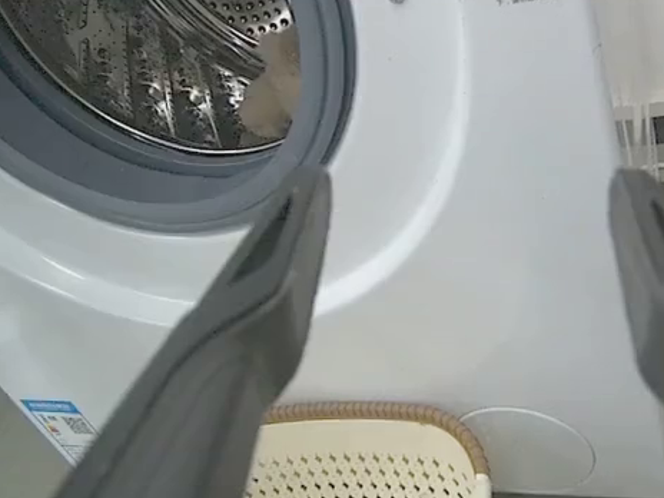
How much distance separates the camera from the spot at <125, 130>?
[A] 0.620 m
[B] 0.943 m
A
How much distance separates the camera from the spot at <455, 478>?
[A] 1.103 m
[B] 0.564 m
B
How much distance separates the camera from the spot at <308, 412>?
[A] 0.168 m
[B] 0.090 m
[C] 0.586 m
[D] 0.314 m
C
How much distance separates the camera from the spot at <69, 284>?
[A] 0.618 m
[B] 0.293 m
A
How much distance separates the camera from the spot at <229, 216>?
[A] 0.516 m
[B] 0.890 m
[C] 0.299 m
A
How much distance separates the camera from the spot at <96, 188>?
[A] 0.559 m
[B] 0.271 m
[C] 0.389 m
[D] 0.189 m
A
